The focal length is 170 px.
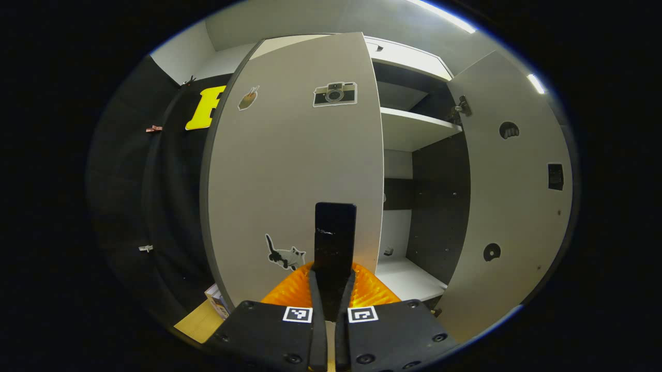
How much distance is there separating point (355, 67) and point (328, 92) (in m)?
0.065

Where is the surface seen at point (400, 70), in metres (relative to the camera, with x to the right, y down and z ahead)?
(0.146, -0.279, 0.236)

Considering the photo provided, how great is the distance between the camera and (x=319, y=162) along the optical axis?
6.44 inches

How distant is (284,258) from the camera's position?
16.3cm

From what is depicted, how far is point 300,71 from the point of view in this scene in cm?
18.5

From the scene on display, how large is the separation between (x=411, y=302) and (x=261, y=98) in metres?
0.293

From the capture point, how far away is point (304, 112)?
0.173 m

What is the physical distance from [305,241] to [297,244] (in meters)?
0.011

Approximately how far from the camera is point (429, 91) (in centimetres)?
28.8

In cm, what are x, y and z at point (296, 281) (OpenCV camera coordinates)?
(-2.5, 8.1, 10.6)

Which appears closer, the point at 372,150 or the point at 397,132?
the point at 372,150

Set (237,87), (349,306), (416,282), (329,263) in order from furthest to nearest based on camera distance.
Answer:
(416,282) → (237,87) → (329,263) → (349,306)

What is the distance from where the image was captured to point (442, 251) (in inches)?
11.63

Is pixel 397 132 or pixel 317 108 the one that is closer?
pixel 317 108

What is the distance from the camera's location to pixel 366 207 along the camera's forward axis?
0.488ft

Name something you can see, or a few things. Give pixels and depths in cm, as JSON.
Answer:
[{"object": "white shelves", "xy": [413, 128], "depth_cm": 27.0}]

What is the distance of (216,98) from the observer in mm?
541

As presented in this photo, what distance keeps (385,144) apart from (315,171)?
31.0 centimetres
